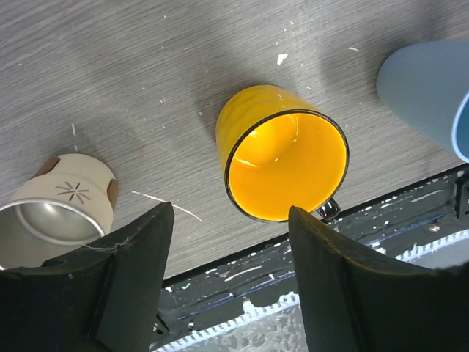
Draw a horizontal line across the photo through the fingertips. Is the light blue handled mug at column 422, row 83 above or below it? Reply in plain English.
In the photo, the light blue handled mug at column 422, row 83 is above the fingertips.
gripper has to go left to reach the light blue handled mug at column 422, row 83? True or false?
false
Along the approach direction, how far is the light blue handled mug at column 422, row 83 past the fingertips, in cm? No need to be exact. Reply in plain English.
For the fingertips to be even with the light blue handled mug at column 422, row 83, the arm must advance 10 cm.
